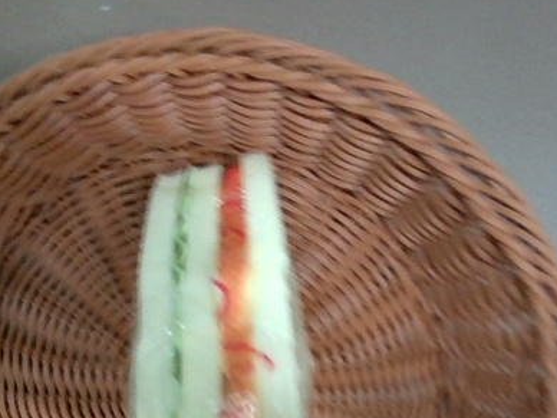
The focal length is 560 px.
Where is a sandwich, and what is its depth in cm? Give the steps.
Position in the image: (221, 388)
Opposite edges: (131, 377), (309, 377)
Span in pixels = 309 - 131 = 178 px
True span ≈ 5.4 cm
Distance = focal length * true span / span in pixels = 560 * 5.4 / 178 = 17.0 cm
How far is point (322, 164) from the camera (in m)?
0.227
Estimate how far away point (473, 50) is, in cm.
24.1
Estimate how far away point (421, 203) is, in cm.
21.4
